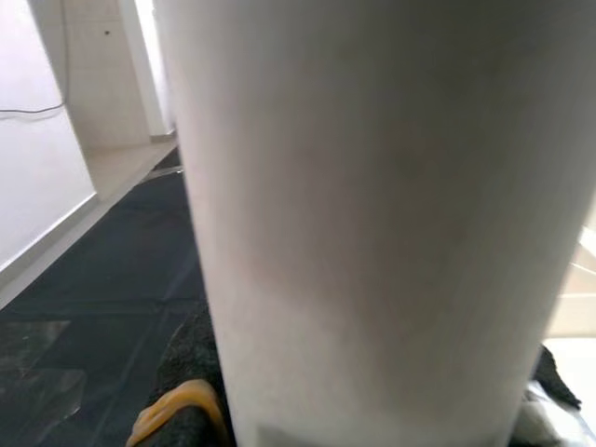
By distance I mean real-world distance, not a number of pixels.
### Estimate the distance that separates the spot at x=279, y=380 and the spot at x=194, y=409. Reply in plain English.
Straight-line distance, the spot at x=279, y=380 to the spot at x=194, y=409: 1.5 centimeters.

### What distance separates the spot at x=459, y=49 from the camera? Answer in a sentence.
Along the camera's viewing axis, the spot at x=459, y=49 is 3.9 centimeters out.

### Estimate how far the spot at x=165, y=413 lies from the spot at x=459, y=49 in the physical scene. Answer in a sentence.
The distance separating the spot at x=459, y=49 and the spot at x=165, y=413 is roughly 6.6 centimeters.

### How far is the spot at x=460, y=215 from where the picture was taken? Answer in a sentence.
The spot at x=460, y=215 is at a depth of 4.7 centimeters.

### What's the distance from my viewpoint to the spot at x=194, y=409? Answer in a sentence.
The camera is separated from the spot at x=194, y=409 by 6.2 centimeters.

### How far is the spot at x=165, y=413 from where the picture was taken? Answer in a sentence.
From the look of it, the spot at x=165, y=413 is 6.0 centimeters from the camera.

### What's the straight distance from the spot at x=417, y=93 over to the spot at x=566, y=244? Answer in a sentence.
In the real scene, the spot at x=417, y=93 and the spot at x=566, y=244 are separated by 3.0 centimeters, point to point.

### distance camera the spot at x=279, y=380
Answer in a sentence.
The spot at x=279, y=380 has a depth from the camera of 6.2 centimeters.

